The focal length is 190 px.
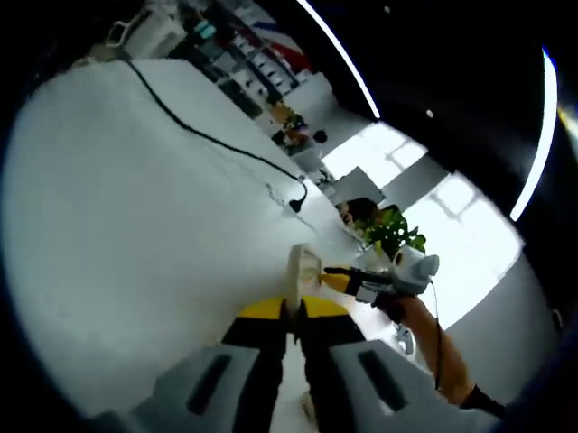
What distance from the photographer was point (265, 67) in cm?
334.3

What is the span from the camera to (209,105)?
0.42 metres

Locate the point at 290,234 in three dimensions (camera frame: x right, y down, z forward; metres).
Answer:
(-0.008, 0.040, 0.350)

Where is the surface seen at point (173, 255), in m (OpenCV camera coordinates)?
(-0.093, 0.033, 0.122)

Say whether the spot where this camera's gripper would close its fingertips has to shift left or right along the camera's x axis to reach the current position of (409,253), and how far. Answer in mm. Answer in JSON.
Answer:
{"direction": "right", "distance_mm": 188}

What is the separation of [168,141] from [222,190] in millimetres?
104

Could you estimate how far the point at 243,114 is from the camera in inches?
30.32

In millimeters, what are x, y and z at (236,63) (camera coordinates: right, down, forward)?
(-1286, -3308, 3044)

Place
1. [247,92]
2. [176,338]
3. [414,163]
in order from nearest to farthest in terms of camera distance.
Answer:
1. [176,338]
2. [247,92]
3. [414,163]

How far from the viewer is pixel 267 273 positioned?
213mm

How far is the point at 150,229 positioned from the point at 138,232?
12 mm

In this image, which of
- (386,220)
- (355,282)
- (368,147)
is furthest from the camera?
(368,147)

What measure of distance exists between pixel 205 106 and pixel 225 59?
3903 millimetres

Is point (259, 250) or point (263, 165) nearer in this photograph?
point (259, 250)

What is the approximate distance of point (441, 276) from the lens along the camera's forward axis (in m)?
1.72

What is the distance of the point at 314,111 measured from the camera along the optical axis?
14.737ft

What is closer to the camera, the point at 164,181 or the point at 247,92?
the point at 164,181

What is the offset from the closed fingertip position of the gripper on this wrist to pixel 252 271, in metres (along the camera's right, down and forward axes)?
(-0.043, 0.012, 0.069)

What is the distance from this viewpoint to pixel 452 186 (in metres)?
2.07

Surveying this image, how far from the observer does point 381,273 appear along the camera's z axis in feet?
1.04

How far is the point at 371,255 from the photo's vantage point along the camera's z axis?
2.782ft

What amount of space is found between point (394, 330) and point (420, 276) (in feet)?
1.86

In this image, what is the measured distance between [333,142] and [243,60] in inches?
114.11

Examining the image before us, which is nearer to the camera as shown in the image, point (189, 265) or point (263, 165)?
point (189, 265)

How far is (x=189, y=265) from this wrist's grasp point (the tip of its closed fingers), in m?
0.08

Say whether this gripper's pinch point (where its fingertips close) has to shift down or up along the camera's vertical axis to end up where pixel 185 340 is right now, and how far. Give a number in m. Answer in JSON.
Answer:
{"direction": "down", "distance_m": 0.031}

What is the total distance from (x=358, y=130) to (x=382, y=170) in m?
1.45
